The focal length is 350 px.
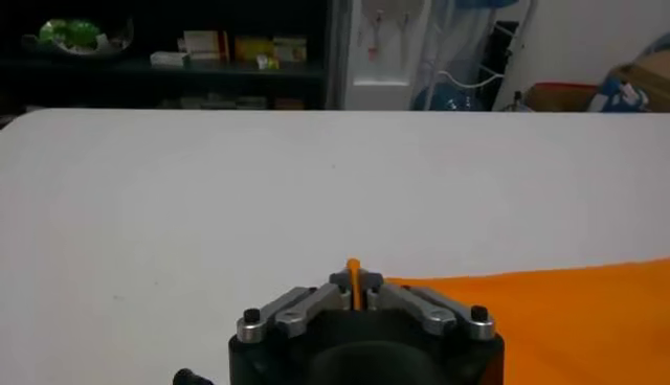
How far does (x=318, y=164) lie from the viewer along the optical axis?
0.342 meters

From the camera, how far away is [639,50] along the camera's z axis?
6.106 feet

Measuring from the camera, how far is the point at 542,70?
6.137 feet

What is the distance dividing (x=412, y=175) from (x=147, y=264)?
0.240 meters

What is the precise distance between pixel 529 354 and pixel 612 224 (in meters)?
0.158

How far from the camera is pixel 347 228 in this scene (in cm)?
27.6

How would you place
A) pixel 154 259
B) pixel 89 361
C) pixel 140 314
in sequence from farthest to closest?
pixel 154 259, pixel 140 314, pixel 89 361

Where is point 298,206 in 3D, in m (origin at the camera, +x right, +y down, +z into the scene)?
(-0.033, 0.009, 0.293)

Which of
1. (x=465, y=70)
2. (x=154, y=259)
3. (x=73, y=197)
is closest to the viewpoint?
(x=154, y=259)

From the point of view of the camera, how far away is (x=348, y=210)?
0.292m

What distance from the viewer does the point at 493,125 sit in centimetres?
44.0

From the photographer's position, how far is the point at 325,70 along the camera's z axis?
4.851ft

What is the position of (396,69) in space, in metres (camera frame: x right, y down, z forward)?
(0.239, -0.520, 1.417)

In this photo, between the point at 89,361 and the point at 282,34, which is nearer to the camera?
the point at 89,361

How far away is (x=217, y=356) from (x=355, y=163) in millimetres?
217

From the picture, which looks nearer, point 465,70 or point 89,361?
point 89,361

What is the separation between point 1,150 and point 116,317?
0.822ft

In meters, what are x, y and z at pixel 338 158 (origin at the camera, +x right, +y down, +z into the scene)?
(0.000, -0.038, 0.353)

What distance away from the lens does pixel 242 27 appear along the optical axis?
5.004 feet

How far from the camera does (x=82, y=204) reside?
10.85 inches

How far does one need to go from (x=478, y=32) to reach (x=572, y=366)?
6.058ft

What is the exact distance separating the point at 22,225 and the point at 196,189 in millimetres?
124

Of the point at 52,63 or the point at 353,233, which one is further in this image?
the point at 52,63
